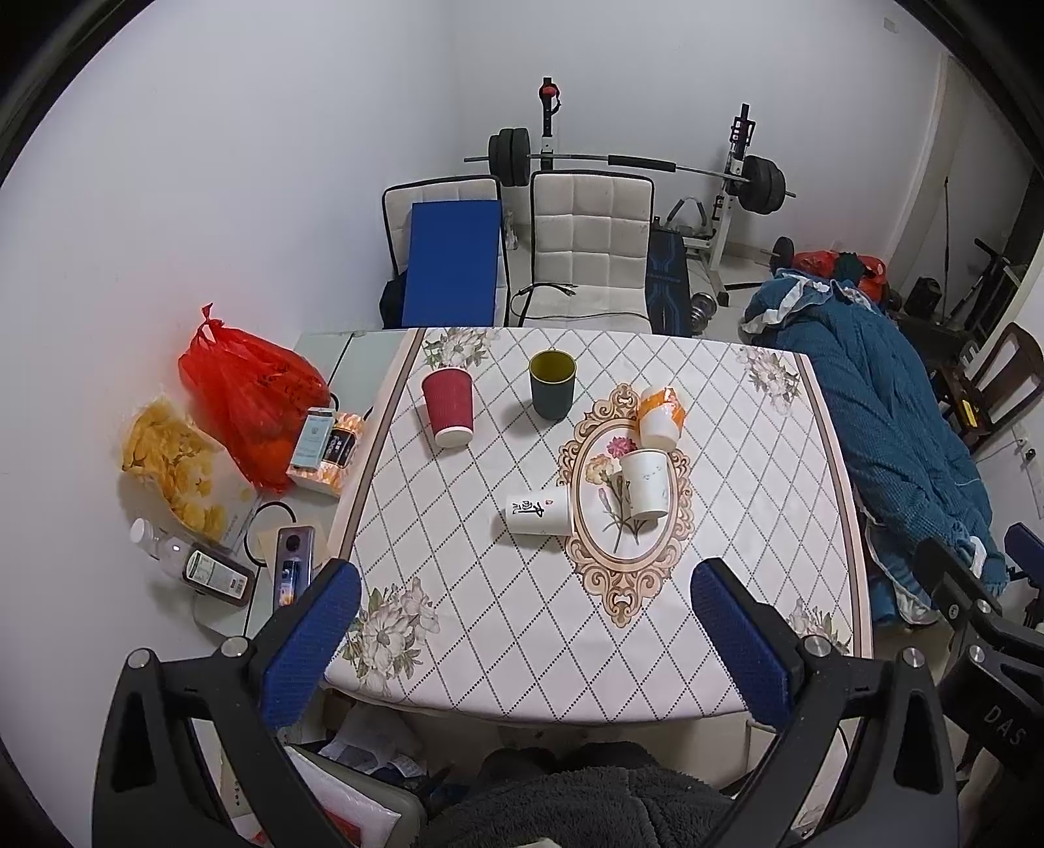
Estimate how far the red paper cup near (449,408) lies from the white flowered cup near (644,483) in the physical scene. In cm, please. Number only.

31.3

Based on this photo, what's the distance between the red plastic bag near (242,392) and the dark green cup near (552,383)? In cm, please. Number only.

49.9

need width of the red paper cup near (449,408)
In cm, please. Number only.

7.4

Depth reading at the patterned tablecloth near (751,522)? In cm, please. Number only.

54.5

Determine the length of the dark green cup near (552,383). In cm, please. Number only.

11.9

Please work out how wide the dark green cup near (552,383) is. In cm, please. Number only.

6.6

Give me the longest visible dimension of the red paper cup near (449,408). In cm, please. Number only.

13.0

I need the actual distance from the patterned tablecloth near (751,522) to the phone near (292,566), not the on-screen one. In cm, please. Number only.

71.9

